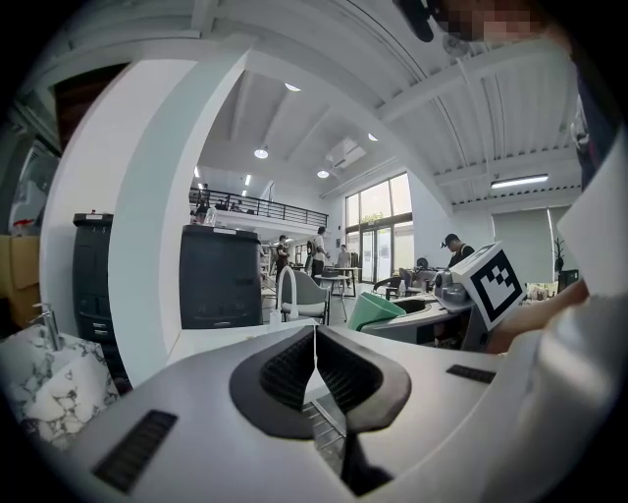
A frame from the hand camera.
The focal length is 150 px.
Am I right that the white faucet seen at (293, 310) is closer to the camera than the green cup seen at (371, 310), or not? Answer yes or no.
no
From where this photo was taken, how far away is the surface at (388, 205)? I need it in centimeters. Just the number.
504.1
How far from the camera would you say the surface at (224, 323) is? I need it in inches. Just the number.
30.5
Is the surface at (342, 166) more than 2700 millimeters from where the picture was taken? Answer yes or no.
yes
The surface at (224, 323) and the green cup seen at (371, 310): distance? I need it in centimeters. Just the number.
93.8
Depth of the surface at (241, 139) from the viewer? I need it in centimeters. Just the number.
435.8
